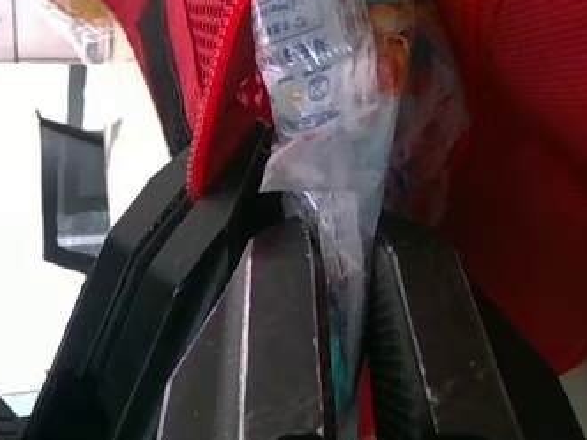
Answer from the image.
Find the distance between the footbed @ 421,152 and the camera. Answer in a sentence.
No footbed in view, so I can't say.

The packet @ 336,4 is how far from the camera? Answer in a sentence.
The range from the camera to the packet @ 336,4 is 8.0 centimetres.

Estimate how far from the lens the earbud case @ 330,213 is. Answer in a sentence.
I don't see any earbud case in this image.

